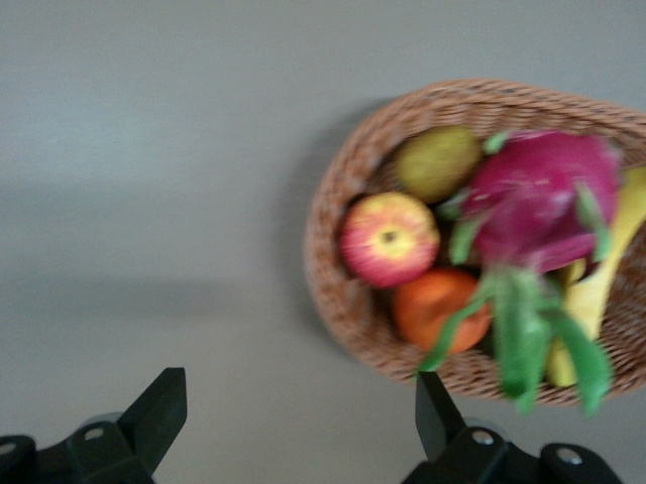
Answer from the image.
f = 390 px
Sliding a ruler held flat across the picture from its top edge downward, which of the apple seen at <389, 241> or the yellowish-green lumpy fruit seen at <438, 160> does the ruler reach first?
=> the yellowish-green lumpy fruit
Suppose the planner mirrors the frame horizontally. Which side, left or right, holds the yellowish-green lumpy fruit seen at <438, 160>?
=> left
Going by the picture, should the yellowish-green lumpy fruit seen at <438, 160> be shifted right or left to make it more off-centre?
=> right
